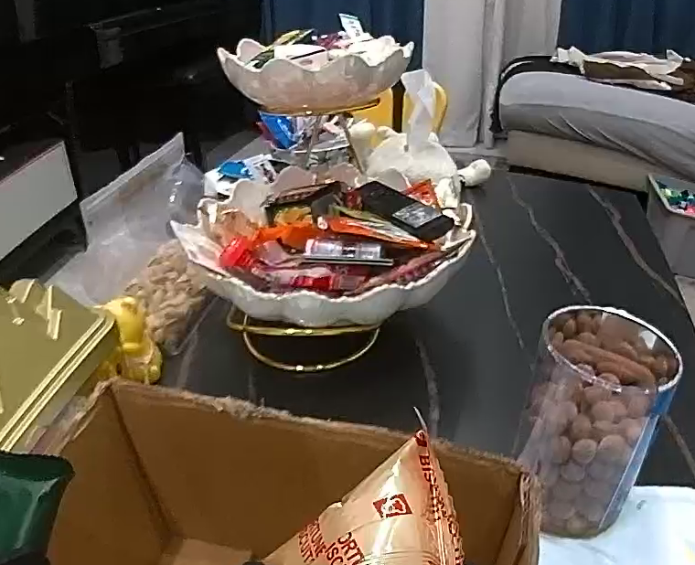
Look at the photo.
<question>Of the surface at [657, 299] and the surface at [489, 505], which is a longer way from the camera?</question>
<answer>the surface at [657, 299]</answer>
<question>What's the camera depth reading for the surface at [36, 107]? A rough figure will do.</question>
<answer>1597 mm</answer>
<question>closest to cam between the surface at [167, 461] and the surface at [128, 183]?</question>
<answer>the surface at [167, 461]</answer>
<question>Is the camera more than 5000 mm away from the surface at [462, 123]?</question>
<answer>no</answer>
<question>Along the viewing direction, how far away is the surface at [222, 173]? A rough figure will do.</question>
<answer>785 mm</answer>
